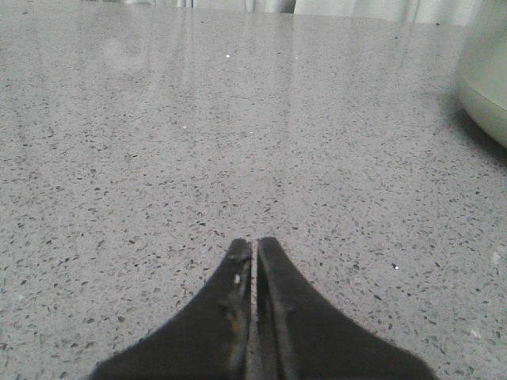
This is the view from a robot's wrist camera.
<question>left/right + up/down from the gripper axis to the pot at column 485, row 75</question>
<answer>149 mm right, then 43 mm up</answer>
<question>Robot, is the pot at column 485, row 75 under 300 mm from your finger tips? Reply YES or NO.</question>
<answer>YES</answer>
